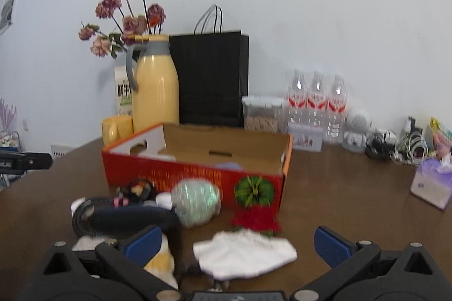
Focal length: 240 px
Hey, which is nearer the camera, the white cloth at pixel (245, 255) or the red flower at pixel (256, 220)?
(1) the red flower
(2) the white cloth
2
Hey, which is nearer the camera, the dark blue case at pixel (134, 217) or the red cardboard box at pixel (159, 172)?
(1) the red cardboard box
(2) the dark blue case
2
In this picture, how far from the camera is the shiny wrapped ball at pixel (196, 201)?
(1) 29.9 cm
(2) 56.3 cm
1
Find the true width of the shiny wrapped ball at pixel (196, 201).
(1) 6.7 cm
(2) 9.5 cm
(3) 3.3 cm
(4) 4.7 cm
1
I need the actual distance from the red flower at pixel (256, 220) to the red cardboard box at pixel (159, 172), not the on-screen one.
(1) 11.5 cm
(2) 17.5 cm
2
